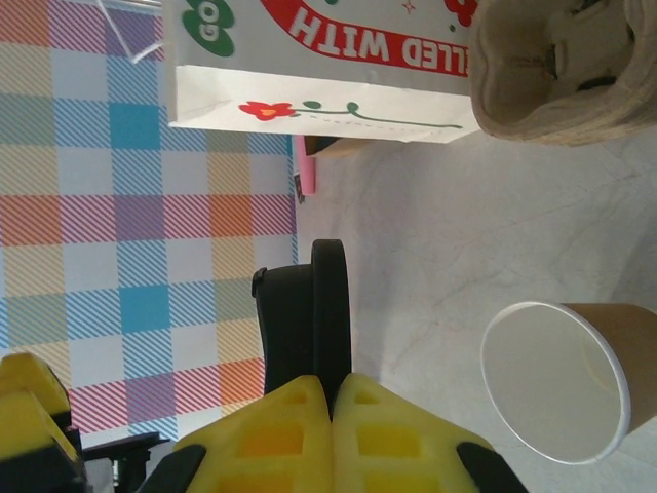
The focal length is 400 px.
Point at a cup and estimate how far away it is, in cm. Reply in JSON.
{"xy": [569, 369], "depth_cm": 28.6}
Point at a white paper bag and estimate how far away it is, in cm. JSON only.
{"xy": [363, 69], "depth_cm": 24.7}
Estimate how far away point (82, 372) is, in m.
0.727
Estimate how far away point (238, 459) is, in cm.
6.0
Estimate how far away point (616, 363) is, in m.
0.187
